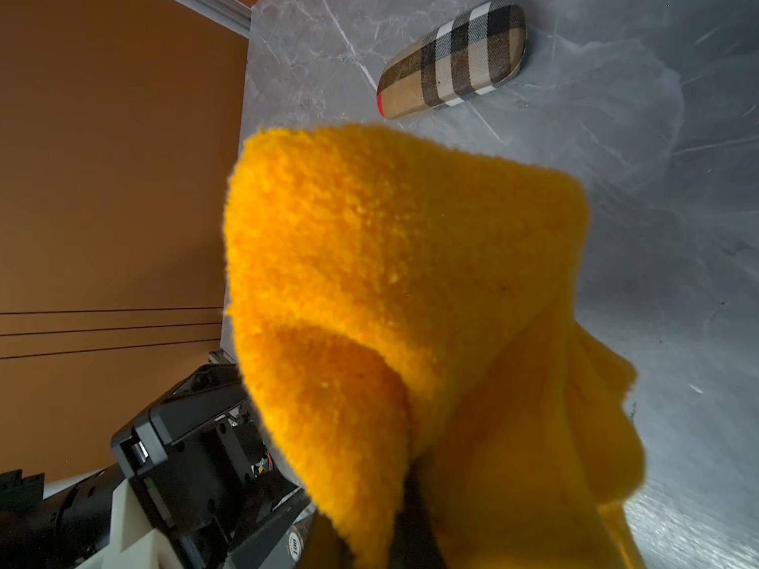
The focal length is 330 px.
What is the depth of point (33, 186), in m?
0.577
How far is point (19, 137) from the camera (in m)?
0.559
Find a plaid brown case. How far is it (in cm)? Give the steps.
Location: (464, 59)
Opposite edges: (377, 101), (526, 27)
Size in the image = sqrt((526 - 377)**2 + (101 - 27)**2) = 166 px
Physical size ~ 15.4 cm
Depth = focal length * physical size / size in the image = 330 * 15.4 / 166 = 30.6 cm
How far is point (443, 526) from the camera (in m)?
0.076
